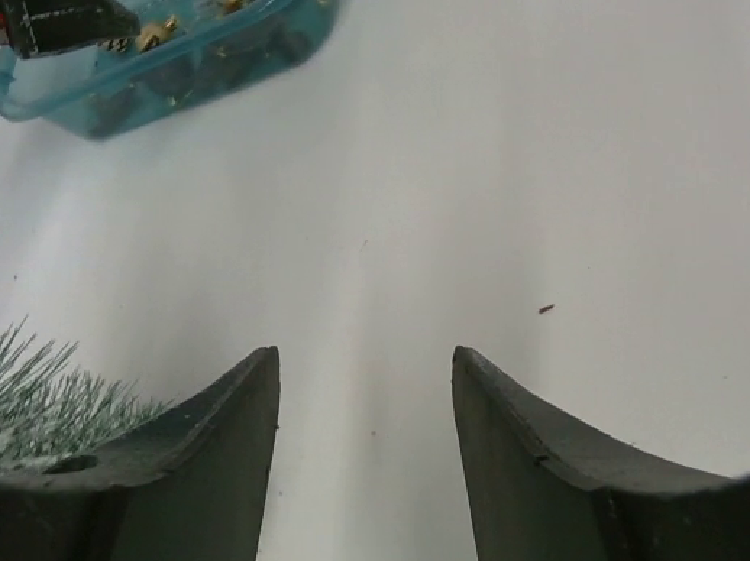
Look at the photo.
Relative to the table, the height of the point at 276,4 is 79 mm.
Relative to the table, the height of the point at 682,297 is 0 mm.
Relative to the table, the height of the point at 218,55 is 53 mm.
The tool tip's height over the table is 203 mm.
